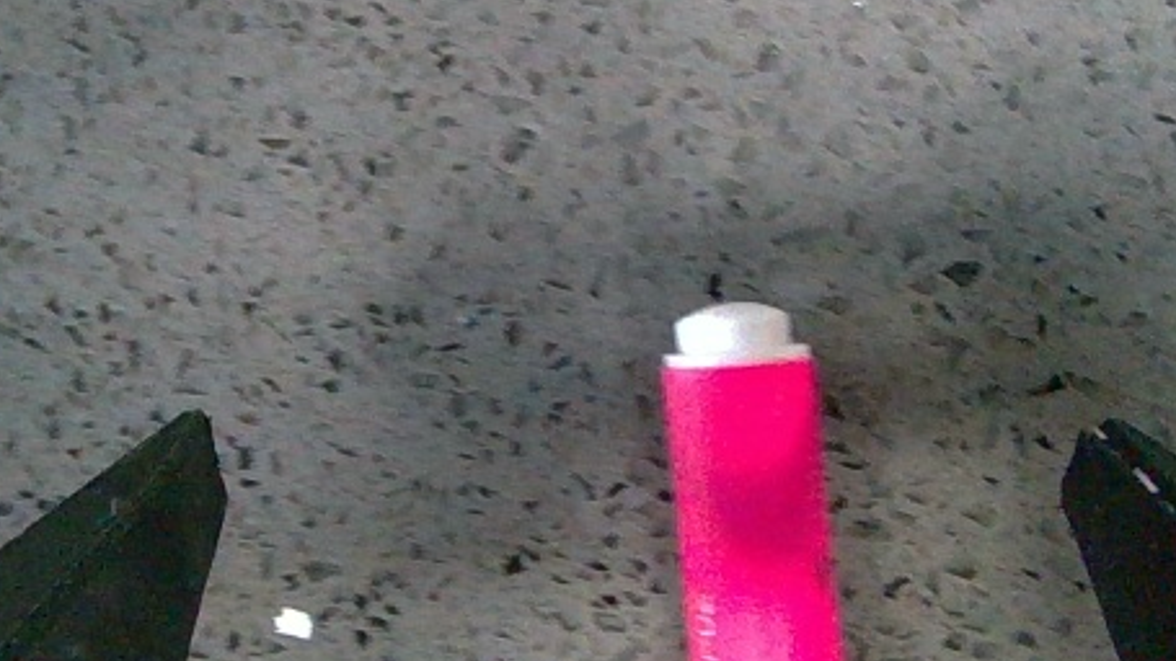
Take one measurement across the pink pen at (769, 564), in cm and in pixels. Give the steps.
Real size ≈ 1.5 cm
Edges: (682, 573), (829, 558)
Size in the image = √((829 − 682)² + (573 − 558)²) = 148 px
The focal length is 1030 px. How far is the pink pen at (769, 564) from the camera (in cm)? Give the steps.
Depth = focal length × real size ÷ size in the image = 1030 × 1.5 ÷ 148 = 10.4 cm
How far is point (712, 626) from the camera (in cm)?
10.1
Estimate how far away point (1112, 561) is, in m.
0.093
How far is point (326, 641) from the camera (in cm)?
11.7
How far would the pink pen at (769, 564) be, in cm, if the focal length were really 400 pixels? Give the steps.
Depth = focal length × real size ÷ size in the image = 400 × 1.5 ÷ 148 = 4.1 cm
